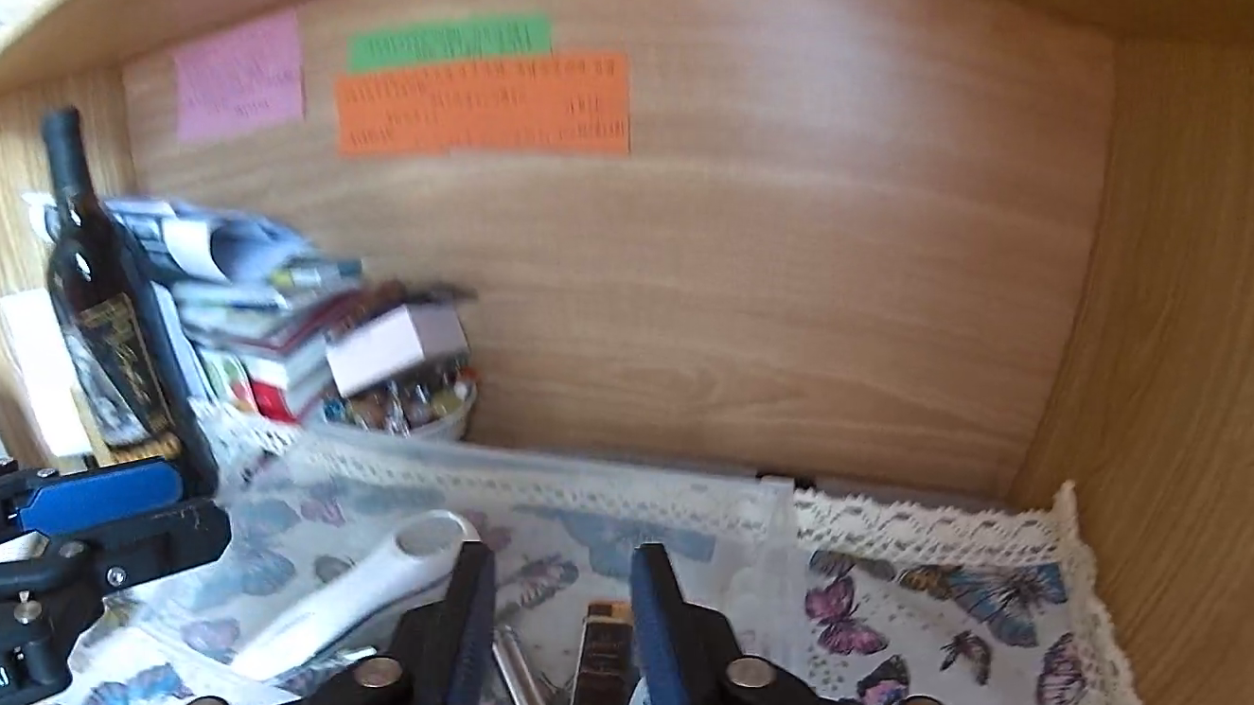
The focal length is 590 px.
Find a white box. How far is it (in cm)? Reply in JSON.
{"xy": [408, 338], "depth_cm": 35.0}
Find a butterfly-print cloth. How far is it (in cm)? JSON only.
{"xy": [881, 603], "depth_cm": 27.1}
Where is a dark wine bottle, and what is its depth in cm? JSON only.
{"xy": [92, 295], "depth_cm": 25.9}
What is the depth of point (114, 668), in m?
0.230
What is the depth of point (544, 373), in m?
0.417
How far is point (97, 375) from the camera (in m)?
0.277
